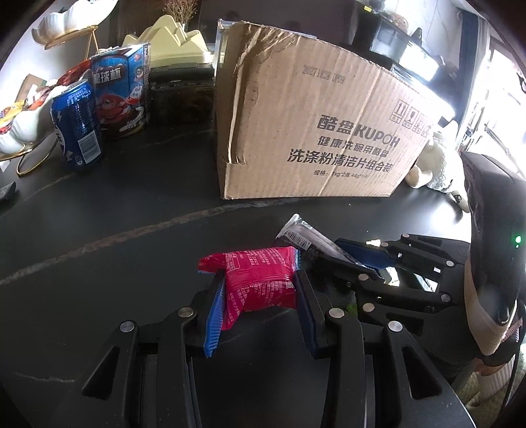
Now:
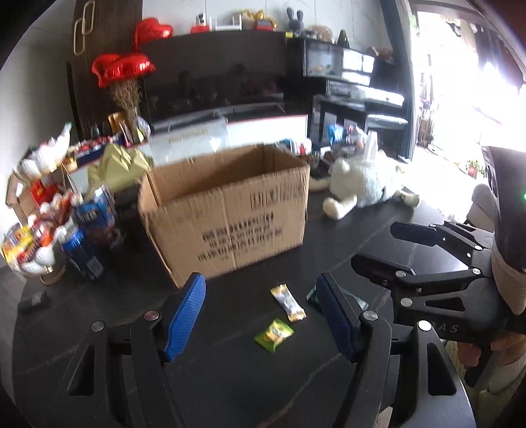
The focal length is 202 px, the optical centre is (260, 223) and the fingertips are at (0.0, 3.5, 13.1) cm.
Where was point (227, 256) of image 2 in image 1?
[324, 170]
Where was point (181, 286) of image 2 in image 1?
[231, 197]
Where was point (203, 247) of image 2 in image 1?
[307, 139]
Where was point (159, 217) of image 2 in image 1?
[281, 43]
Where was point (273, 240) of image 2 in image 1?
[377, 176]
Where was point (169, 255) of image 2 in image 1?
[250, 128]
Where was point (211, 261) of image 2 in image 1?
[302, 168]
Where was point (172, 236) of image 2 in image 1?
[276, 94]
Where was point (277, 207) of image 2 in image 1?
[406, 136]
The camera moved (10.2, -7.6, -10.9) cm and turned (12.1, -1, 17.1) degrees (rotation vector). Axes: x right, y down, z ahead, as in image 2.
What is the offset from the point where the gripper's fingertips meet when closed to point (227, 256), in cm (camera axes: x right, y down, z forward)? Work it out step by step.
In image 1: (324, 170)
Lens distortion: small
Corrected for the turn = (324, 170) rotated by (-12.1, 1, -17.1) degrees = (314, 197)
Disparity in x = 314 - 227 = 87 px
Pixels from centre = 314 - 260 = 54 px
Depth = (focal length * move right - pixels from centre * move ahead) / disparity = (202 * 10.2 - 54 * (-10.9)) / 87 = (2060.4 - (-588.6)) / 87 = 2649 / 87 = 30.4 cm
Right of the camera ≈ -5.1 cm
Down from the camera ≈ 5.1 cm
From the fingertips = (right, down, depth) - fingertips = (-5.1, 5.1, 30.4) - (0.0, 3.5, 13.1) = (-5.1, 1.6, 17.3) cm
Between the fingers? no
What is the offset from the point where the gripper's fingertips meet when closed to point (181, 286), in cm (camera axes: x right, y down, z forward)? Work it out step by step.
In image 1: (231, 197)
Lens distortion: too large to triangulate
Depth by eye ≈ 29.4 cm
Right of the camera ≈ -12.5 cm
Down from the camera ≈ 10.0 cm
From the fingertips = (right, down, depth) - fingertips = (-12.5, 10.0, 29.4) - (0.0, 3.5, 13.1) = (-12.5, 6.5, 16.3) cm
Between the fingers? no
